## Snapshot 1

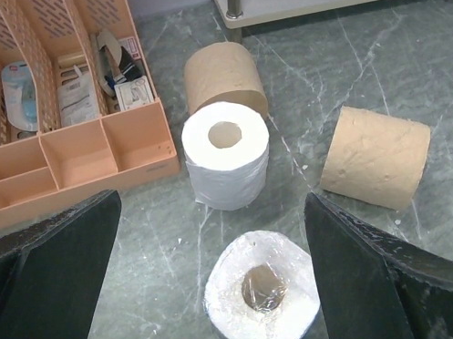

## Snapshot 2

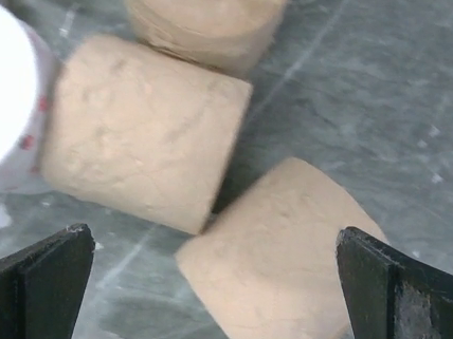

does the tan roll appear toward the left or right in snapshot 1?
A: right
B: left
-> A
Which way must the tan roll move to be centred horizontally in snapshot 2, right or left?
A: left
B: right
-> B
